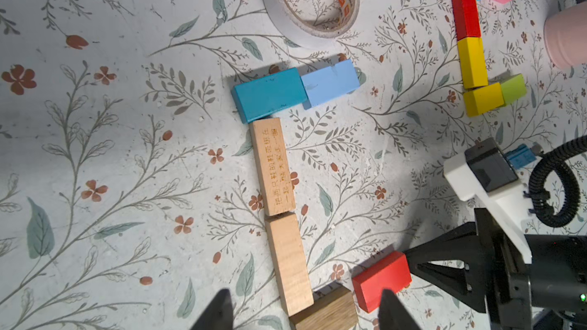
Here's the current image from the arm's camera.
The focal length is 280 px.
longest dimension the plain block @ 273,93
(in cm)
6.1 cm
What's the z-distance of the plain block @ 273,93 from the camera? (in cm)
23.5 cm
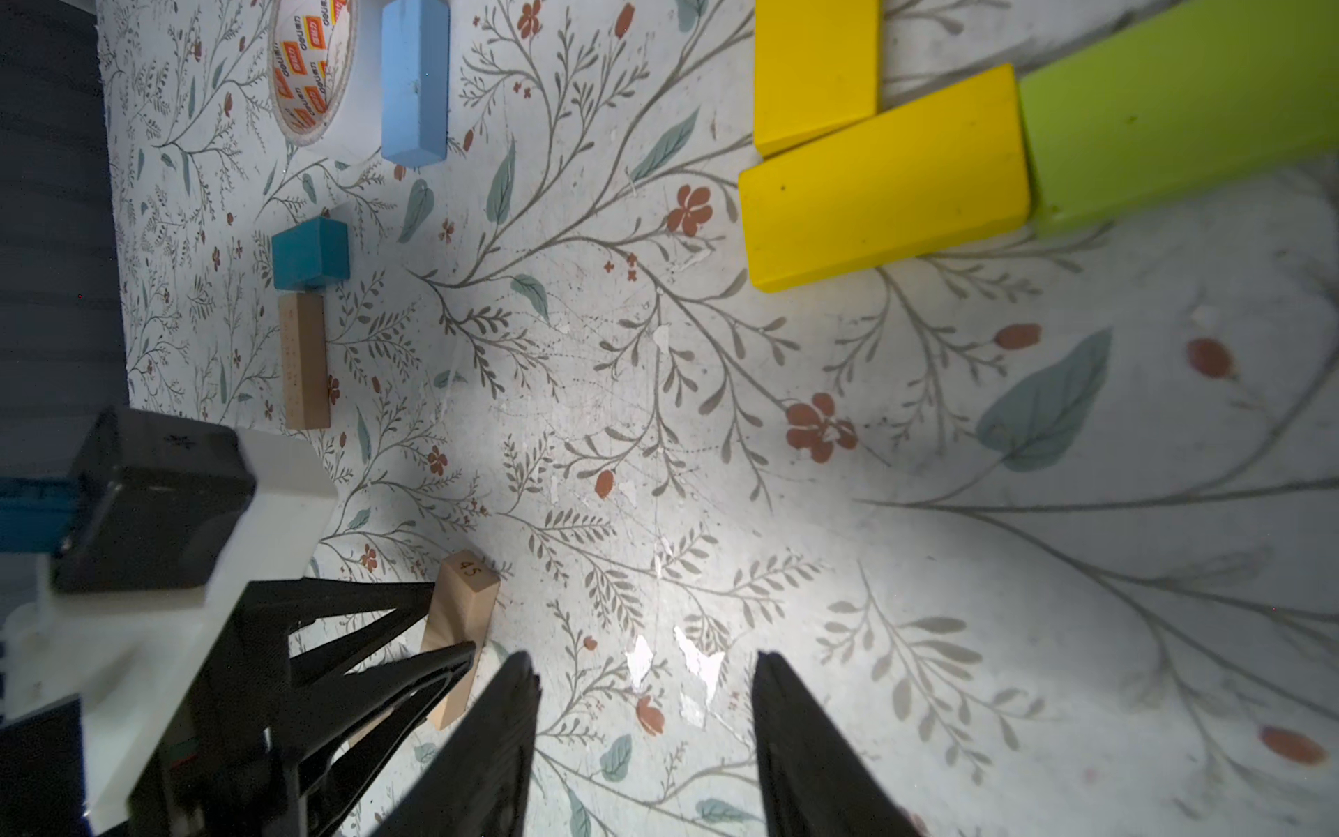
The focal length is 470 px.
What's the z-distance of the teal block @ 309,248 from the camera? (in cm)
26.2 cm
